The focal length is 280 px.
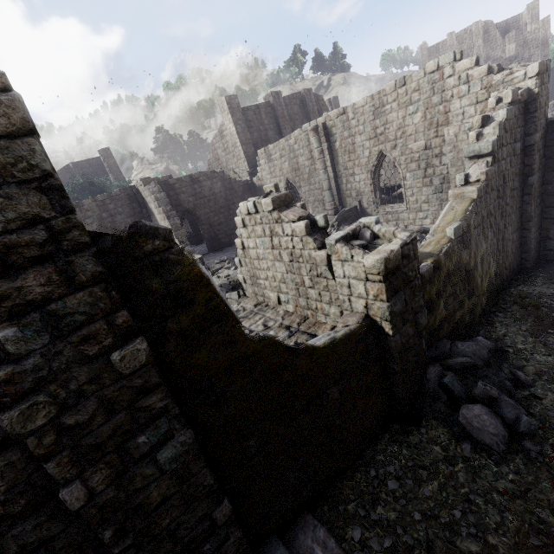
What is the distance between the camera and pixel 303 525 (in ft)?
17.4

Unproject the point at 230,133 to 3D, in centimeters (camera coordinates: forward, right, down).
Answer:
(2488, -416, -1287)

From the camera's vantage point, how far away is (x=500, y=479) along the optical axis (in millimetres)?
5250

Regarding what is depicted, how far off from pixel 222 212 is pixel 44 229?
22721 millimetres

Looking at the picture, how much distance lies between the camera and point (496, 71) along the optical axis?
10312mm

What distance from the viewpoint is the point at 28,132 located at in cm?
248

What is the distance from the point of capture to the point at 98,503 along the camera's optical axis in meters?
3.11

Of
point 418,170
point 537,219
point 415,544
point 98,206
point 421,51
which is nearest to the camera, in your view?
point 415,544

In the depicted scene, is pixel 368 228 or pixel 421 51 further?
pixel 421 51

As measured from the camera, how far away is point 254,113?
25438mm

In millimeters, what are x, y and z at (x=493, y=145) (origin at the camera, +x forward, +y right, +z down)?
(8695, 6807, -4117)

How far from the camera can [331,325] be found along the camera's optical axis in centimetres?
816

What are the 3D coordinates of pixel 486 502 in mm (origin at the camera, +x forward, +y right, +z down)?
(4988, 3780, 4061)

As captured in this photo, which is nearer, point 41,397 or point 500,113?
point 41,397

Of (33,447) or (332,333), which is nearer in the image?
(33,447)

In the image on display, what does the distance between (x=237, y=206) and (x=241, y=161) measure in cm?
426

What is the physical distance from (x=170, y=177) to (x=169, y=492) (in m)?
22.7

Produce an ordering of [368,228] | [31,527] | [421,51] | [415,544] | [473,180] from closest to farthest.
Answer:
[31,527] → [415,544] → [368,228] → [473,180] → [421,51]

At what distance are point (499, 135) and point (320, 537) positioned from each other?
467 inches

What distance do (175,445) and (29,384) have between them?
1763mm

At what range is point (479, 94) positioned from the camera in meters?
10.8

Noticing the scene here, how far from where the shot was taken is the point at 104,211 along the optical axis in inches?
771

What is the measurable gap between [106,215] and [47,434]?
20.4 metres
